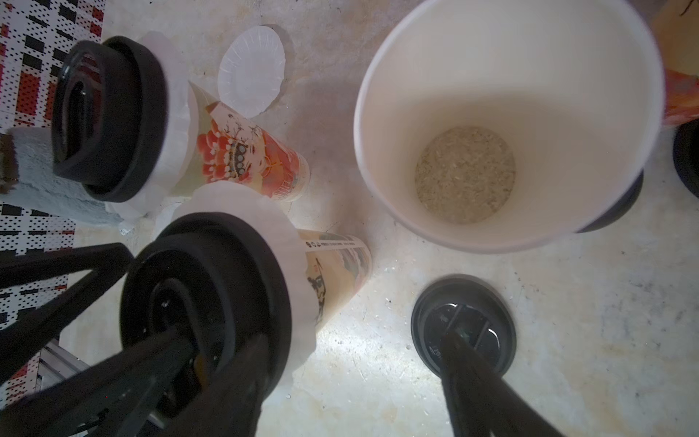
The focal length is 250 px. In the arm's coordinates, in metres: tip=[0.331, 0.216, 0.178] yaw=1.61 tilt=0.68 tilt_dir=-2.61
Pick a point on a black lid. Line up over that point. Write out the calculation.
Black lid: pixel (110, 102)
Where the gripper would land: (412, 288)
Error right in the image: about -0.119 m
Error up in the image: about 0.105 m
Image right, in the arm's axes = (cos(yaw), sin(yaw)) = (cos(1.61), sin(1.61)) = (-0.039, 0.999)
Image up, in the arm's axes = (-sin(yaw), cos(yaw)) = (-0.999, -0.039)
Move = error right * image right + error up * image up = -0.119 * (-0.039, 0.999) + 0.105 * (-0.999, -0.039) = (-0.100, -0.123) m
Target = tip + move = (0.331, 0.216) + (-0.100, -0.123) = (0.231, 0.093) m
Length of the move = sqrt((-0.100)^2 + (-0.123)^2) = 0.159 m
Lined up already (within 0.02 m)? 0.159 >= 0.02, so no
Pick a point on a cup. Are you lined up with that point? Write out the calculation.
Cup: pixel (547, 71)
Where the gripper would land: (412, 288)
Error right in the image: about 0.076 m
Error up in the image: about 0.104 m
Image right, in the arm's axes = (cos(yaw), sin(yaw)) = (cos(1.61), sin(1.61)) = (-0.039, 0.999)
Image up, in the arm's axes = (-sin(yaw), cos(yaw)) = (-0.999, -0.039)
Move = error right * image right + error up * image up = 0.076 * (-0.039, 0.999) + 0.104 * (-0.999, -0.039) = (-0.107, 0.072) m
Target = tip + move = (0.331, 0.216) + (-0.107, 0.072) = (0.224, 0.288) m
Length of the move = sqrt((-0.107)^2 + 0.072^2) = 0.129 m
Lined up (within 0.02 m)? 0.129 >= 0.02, so no
